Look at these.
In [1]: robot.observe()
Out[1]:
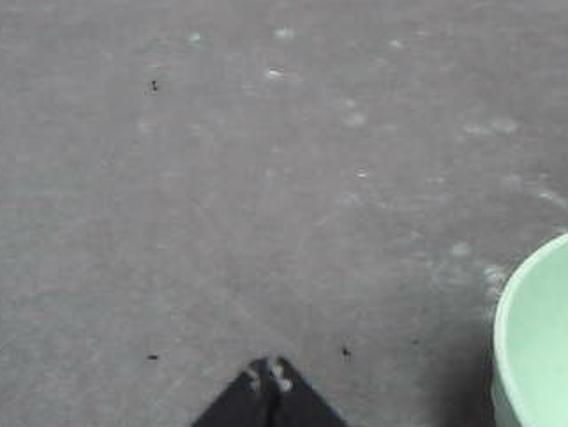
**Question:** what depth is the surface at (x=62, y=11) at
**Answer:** The camera is 614 millimeters from the surface at (x=62, y=11).

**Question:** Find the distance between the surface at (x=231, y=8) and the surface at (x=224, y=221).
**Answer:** It's about 297 millimeters.

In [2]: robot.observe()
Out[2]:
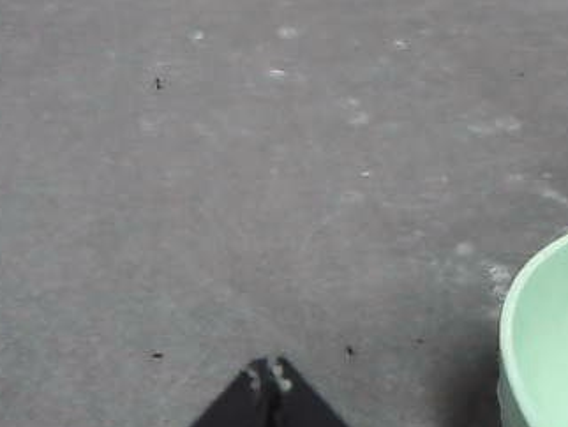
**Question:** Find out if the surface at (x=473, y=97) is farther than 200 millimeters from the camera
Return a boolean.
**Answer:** true

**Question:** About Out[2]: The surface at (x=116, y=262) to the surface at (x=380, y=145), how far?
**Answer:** I'd say 171 millimeters.

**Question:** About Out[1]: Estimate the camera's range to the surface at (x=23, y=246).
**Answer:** Its depth is about 362 millimeters.

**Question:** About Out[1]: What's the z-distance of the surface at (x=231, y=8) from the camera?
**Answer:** The camera is 630 millimeters from the surface at (x=231, y=8).

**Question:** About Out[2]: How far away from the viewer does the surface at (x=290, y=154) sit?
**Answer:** Approximately 438 millimeters.

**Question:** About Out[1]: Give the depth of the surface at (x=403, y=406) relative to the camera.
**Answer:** The camera is 288 millimeters from the surface at (x=403, y=406).

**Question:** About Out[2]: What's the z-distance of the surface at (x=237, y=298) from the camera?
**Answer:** Roughly 336 millimeters.

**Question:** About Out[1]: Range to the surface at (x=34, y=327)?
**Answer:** I'd say 317 millimeters.

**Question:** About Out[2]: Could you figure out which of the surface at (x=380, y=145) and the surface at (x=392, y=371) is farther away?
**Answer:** It would be the surface at (x=380, y=145).

